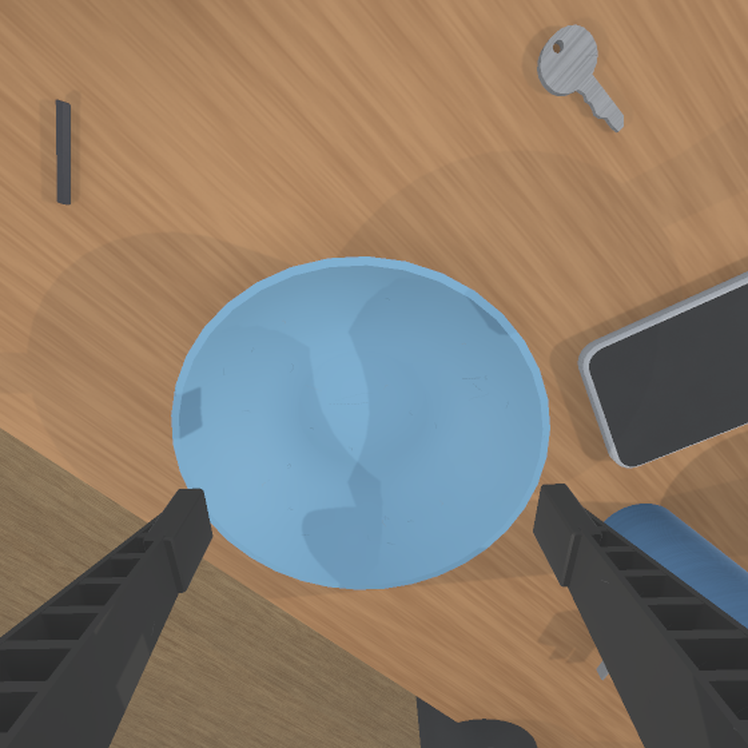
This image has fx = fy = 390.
Query: to reach the driver bit at (63,151) the gripper should move how much each direction in its frame
Result: It's 122mm to the left, 103mm up and 88mm forward.
Query: Along the gripper's pointing direction, how far is the fingertip plane from the key at (576,72)?
Result: About 88mm.
Query: Is the bowl at (361,422) positioned less than 70mm from the arm's fingertips?
Result: No.
Query: Exercise: find the lateral displacement from the fingertips to the key at (576,72).
Result: It comes to 77mm to the right.
Query: Distance, please: fingertips to pixel (633,421).
Result: Distance is 153mm.
